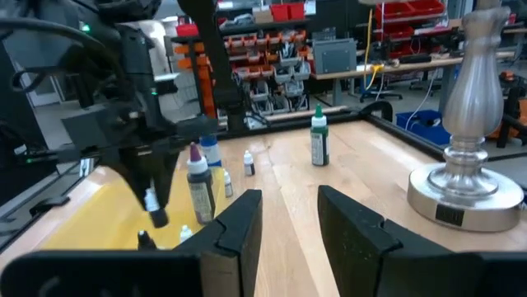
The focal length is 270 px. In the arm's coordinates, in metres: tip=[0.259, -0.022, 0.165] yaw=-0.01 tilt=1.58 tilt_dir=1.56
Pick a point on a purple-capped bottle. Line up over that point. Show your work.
Purple-capped bottle: at (200, 176)
Going straight down, the gripper lands: below the picture
Error right in the picture ≈ -0.107 m
Error up in the picture ≈ 0.222 m
Picture right, in the arm's axes = (cos(yaw), sin(yaw)) = (cos(-0.01), sin(-0.01)) = (1.000, -0.010)
Picture up, in the arm's axes = (-sin(yaw), cos(yaw)) = (0.010, 1.000)
Move = error right × picture right + error up × picture up = -0.107 × (1.000, -0.010) + 0.222 × (0.010, 1.000) = (-0.105, 0.223) m
Goal = tip + move = (0.259, -0.022) + (-0.105, 0.223) = (0.154, 0.201) m
Length of the move = √((-0.105)² + 0.223²) = 0.246 m
Lined up before the move (within 0.02 m)? 0.246 ≥ 0.02, so no
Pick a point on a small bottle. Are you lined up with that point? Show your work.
Small bottle: at (319, 120)
Going straight down, the gripper lands: below the picture
Error right in the picture ≈ 0.083 m
Error up in the picture ≈ 0.396 m
Picture right, in the arm's axes = (cos(yaw), sin(yaw)) = (cos(-0.01), sin(-0.01)) = (1.000, -0.010)
Picture up, in the arm's axes = (-sin(yaw), cos(yaw)) = (0.010, 1.000)
Move = error right × picture right + error up × picture up = 0.083 × (1.000, -0.010) + 0.396 × (0.010, 1.000) = (0.087, 0.395) m
Goal = tip + move = (0.259, -0.022) + (0.087, 0.395) = (0.346, 0.373) m
Length of the move = √(0.087² + 0.395²) = 0.404 m
Lined up (within 0.02 m)? 0.404 ≥ 0.02, so no
